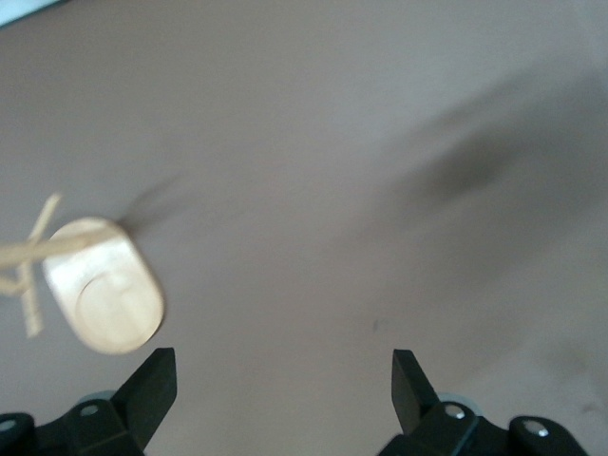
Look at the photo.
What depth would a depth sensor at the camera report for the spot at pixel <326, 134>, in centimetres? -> about 61.1 cm
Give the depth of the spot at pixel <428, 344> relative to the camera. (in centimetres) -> about 65.3 cm
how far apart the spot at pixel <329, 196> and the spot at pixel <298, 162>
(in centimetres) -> about 7.5 cm
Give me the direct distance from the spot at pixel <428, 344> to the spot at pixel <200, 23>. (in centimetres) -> about 65.8 cm
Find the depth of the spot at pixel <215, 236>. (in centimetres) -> about 59.8 cm
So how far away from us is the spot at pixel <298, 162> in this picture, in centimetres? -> about 60.8 cm
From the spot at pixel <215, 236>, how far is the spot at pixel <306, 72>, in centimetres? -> about 30.5 cm
